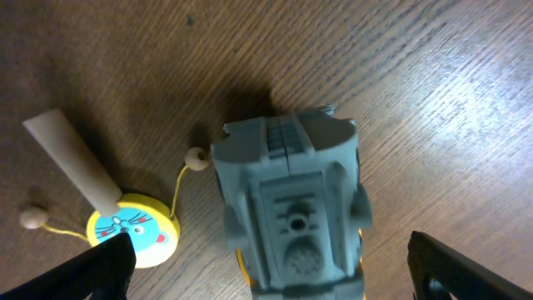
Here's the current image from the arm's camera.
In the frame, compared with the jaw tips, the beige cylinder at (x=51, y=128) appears higher.
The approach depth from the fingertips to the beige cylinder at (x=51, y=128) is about 4.2 centimeters.
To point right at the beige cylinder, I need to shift 9.7 centimeters to the left and 2.9 centimeters up.
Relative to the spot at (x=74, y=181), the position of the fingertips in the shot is lower.
